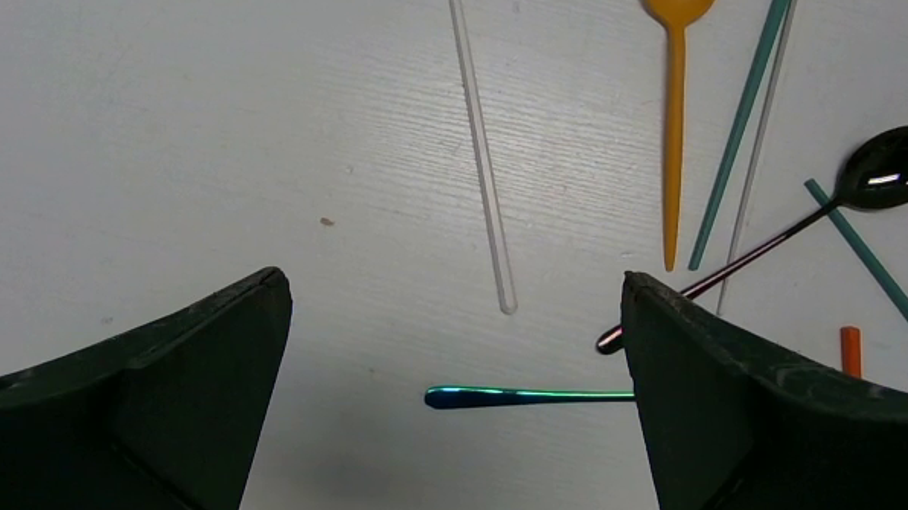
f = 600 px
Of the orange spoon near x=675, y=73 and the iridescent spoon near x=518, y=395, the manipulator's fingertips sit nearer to the iridescent spoon.
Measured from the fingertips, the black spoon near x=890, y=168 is 27.3 cm away.
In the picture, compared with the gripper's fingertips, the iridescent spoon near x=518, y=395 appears lower.
